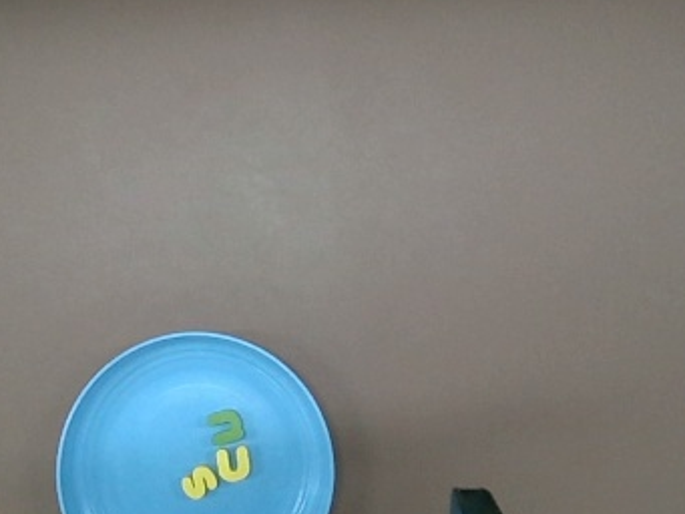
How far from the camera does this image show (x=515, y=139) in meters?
0.613

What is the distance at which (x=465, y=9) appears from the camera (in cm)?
61.6

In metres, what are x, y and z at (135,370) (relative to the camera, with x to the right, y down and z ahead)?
(-0.153, 0.084, 0.569)

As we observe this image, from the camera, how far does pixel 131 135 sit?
59.0 cm

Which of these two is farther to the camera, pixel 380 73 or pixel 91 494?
pixel 380 73

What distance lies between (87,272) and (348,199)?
0.208m

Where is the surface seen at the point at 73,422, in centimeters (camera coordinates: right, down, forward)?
(-19.5, 12.0, 55.4)

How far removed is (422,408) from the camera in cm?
59.7

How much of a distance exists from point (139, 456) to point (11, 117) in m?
0.279

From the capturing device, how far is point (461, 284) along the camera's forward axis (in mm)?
604

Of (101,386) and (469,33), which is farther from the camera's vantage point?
(469,33)

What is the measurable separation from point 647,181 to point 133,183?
1.303 ft

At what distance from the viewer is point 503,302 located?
1.989 ft

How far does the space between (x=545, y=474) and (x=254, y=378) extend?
228 millimetres

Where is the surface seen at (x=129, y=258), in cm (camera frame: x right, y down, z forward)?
(-16.3, 0.1, 58.6)

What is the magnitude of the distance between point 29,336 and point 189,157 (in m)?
0.183

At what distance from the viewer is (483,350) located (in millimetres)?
603

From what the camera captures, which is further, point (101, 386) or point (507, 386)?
point (507, 386)

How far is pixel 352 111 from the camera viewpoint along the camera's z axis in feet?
1.984

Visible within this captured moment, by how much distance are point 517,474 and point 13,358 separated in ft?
1.273

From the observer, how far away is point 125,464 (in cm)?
57.0
